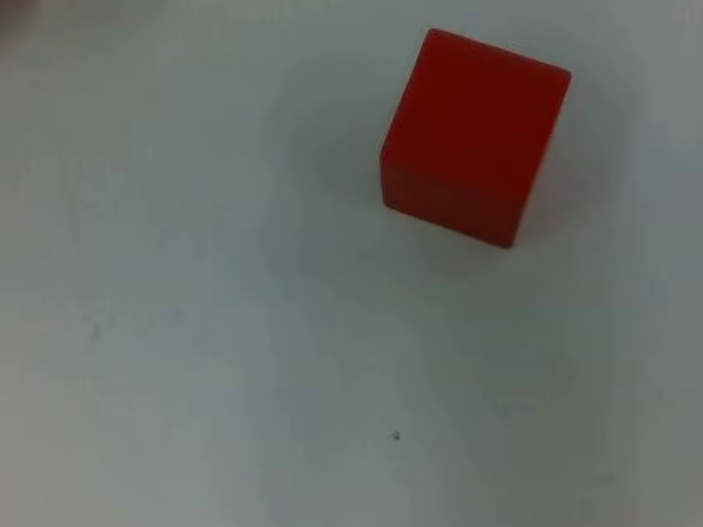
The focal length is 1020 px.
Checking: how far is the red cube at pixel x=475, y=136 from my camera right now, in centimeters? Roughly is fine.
33 cm.
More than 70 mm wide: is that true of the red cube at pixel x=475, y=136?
No.
